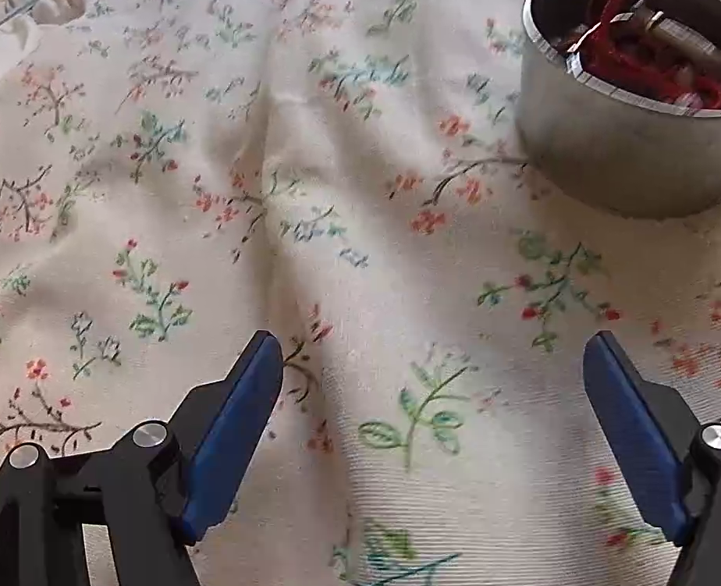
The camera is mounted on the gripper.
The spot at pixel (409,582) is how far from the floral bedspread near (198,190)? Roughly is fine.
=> 194 mm
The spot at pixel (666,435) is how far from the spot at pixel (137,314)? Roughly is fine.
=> 187 mm
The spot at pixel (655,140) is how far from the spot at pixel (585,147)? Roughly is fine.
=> 25 mm
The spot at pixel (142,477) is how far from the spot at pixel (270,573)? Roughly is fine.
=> 69 mm
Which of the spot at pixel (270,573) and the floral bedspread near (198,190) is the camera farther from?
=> the floral bedspread near (198,190)
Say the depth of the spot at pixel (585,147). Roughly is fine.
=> 136 mm
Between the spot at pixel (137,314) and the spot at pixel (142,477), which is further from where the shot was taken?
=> the spot at pixel (137,314)
